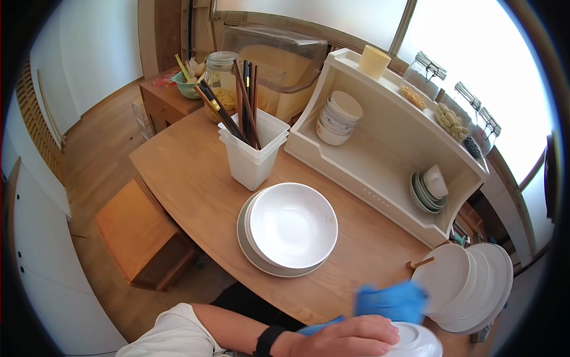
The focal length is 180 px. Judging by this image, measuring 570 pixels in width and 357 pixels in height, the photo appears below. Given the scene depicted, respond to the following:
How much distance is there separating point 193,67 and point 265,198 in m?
0.807

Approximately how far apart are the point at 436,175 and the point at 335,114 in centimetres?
34.1

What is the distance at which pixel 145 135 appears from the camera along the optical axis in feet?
3.942

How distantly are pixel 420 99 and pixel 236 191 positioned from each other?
53.7 cm

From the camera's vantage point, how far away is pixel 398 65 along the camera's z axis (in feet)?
1.358

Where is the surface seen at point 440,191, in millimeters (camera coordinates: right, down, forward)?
(467, 43, 377)

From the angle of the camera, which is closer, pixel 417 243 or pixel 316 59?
pixel 417 243

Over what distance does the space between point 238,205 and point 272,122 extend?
7.53 inches

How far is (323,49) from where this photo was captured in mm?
457

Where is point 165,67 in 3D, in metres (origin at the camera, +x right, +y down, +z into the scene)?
(-0.994, -0.947, 1.151)

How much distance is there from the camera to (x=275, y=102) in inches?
17.57

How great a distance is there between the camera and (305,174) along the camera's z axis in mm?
473

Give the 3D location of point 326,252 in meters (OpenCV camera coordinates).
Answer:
(0.075, 0.120, 0.270)

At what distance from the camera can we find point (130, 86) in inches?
70.71

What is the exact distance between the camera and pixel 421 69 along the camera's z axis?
274mm

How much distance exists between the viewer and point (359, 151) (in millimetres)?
564

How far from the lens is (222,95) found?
49.6 centimetres

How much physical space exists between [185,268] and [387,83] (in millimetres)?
1149

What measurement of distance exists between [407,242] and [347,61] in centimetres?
52.7
